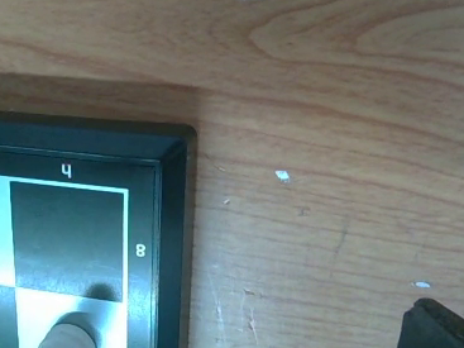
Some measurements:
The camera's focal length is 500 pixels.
The side offset from the fingertips to the board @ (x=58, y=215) works out to 3.6 cm to the left.
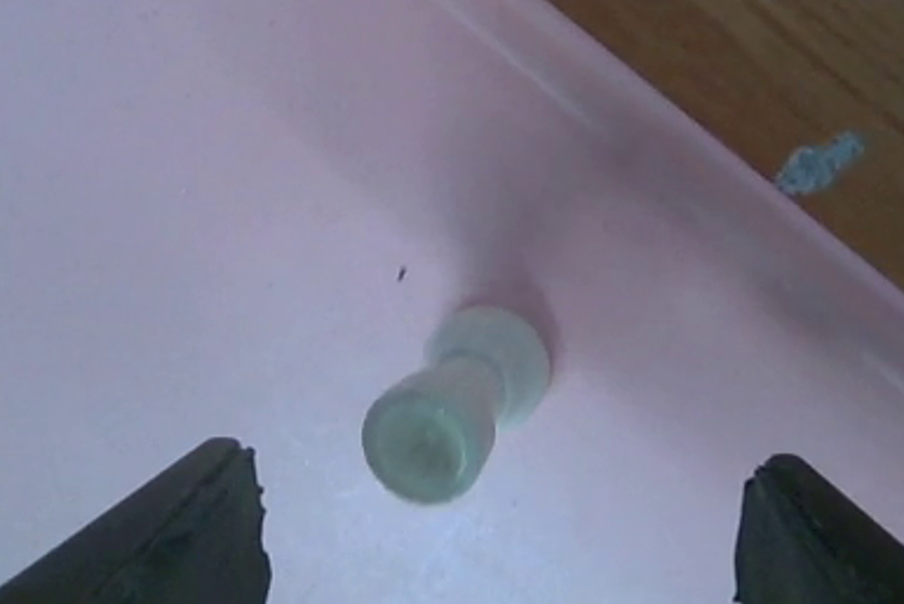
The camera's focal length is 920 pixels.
The side offset from the fingertips to the pink tray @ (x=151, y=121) works out to 5.4 cm to the left.
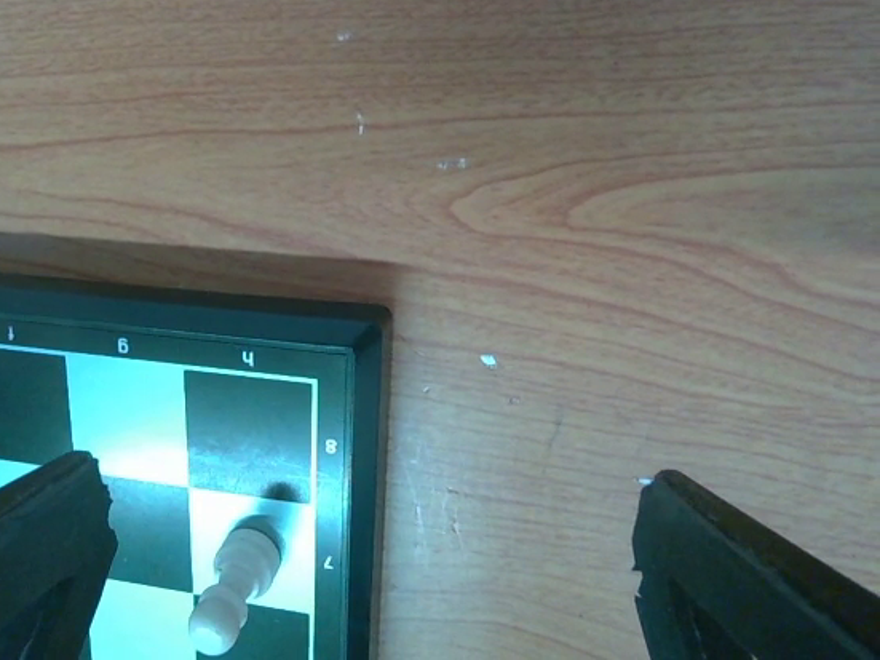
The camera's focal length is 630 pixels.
The side offset from the fingertips to the board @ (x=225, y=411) works out to 3.6 cm to the left.
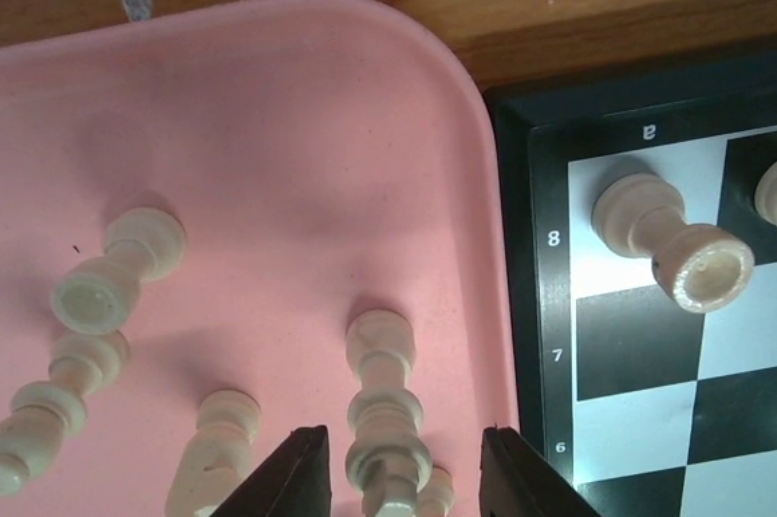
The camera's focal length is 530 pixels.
The side offset from the fingertips to the board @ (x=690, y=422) works out to 7.7 cm to the right.
